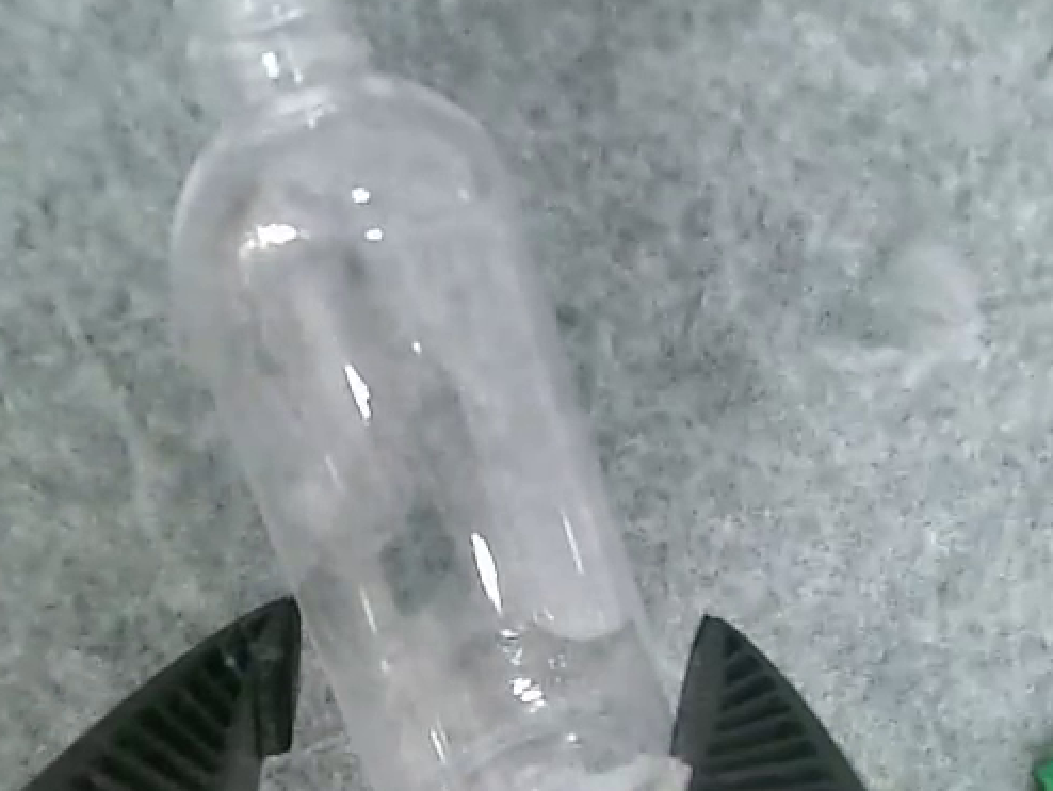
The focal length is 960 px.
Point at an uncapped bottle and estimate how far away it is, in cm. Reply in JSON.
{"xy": [408, 457], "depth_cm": 13.7}
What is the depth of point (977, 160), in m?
0.165
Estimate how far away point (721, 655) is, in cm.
11.8
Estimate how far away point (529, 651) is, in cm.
15.0
